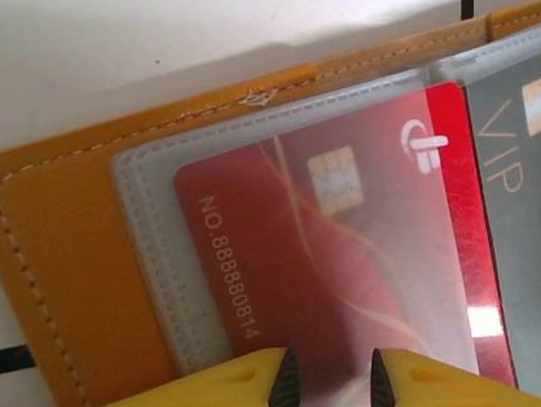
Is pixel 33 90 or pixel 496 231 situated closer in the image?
pixel 33 90

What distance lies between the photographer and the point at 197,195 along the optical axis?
8.3cm

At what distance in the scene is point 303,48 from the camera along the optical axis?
0.097 metres

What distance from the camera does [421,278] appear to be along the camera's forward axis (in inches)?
3.81

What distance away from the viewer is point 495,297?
0.104m

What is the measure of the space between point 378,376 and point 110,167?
54 millimetres

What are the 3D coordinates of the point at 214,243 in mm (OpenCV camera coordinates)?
(-9, 6, 85)

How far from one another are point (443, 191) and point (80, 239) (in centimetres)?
6.3

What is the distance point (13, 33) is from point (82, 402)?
2.27 inches

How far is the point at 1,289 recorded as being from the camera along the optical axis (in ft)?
0.274

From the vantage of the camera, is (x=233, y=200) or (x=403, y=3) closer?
(x=233, y=200)

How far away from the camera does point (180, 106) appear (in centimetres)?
8.5

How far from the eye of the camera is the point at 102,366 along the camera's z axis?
0.085m

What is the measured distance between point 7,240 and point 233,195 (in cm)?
3.4

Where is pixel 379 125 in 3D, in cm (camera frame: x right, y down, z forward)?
(1.9, -1.4, 8.8)

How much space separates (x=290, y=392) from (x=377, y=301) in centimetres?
2.3

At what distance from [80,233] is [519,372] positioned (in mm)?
96

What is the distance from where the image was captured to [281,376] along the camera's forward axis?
0.261 feet

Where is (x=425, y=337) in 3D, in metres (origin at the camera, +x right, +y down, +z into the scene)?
(0.031, 0.027, 0.100)

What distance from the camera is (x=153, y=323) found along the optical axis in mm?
86
